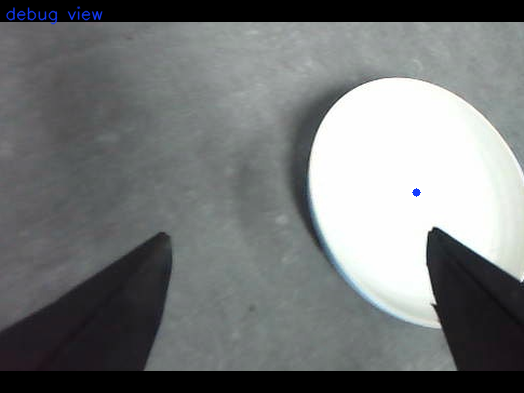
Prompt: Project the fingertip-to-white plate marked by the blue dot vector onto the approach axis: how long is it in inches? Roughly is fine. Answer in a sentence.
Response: To be level with the white plate marked by the blue dot, the gripper must still advance 11 inches.

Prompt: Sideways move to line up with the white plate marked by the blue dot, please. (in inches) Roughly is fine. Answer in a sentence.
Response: The TCP must translate sideways to align with the white plate marked by the blue dot, by 4 inches to the right.

